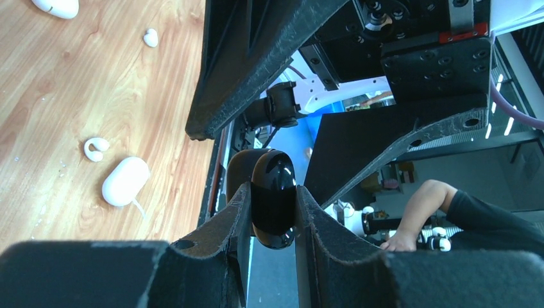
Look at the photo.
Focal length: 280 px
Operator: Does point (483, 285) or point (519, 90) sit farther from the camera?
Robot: point (519, 90)
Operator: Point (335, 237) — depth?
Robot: 8.1cm
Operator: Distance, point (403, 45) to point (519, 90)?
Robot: 457.5cm
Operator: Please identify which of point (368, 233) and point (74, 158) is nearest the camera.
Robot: point (74, 158)
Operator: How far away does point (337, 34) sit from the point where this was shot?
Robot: 14.4cm
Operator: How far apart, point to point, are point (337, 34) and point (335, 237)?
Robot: 10.8cm
